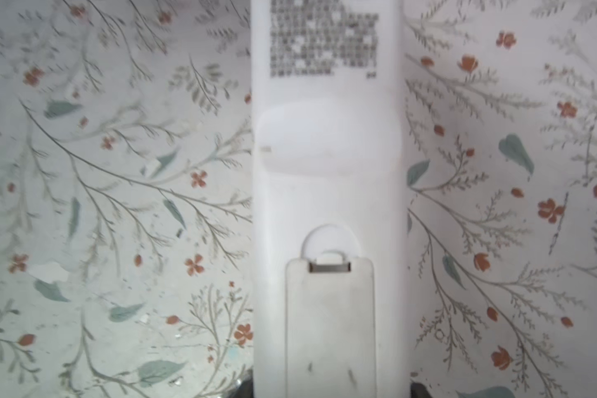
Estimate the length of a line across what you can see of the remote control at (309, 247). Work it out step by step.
True size ≈ 4.4 cm
Endpoints: (254, 247), (406, 247)
Size in pixels = 406 − 254 = 152 px
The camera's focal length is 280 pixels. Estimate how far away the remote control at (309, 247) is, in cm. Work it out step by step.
Distance = focal length × true size / size in pixels = 280 × 4.4 / 152 = 8.1 cm
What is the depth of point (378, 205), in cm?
7.9
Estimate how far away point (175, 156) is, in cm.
21.8
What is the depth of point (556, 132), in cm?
20.6
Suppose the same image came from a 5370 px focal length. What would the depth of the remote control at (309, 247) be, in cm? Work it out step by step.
Distance = focal length × true size / size in pixels = 5370 × 4.4 / 152 = 155.4 cm
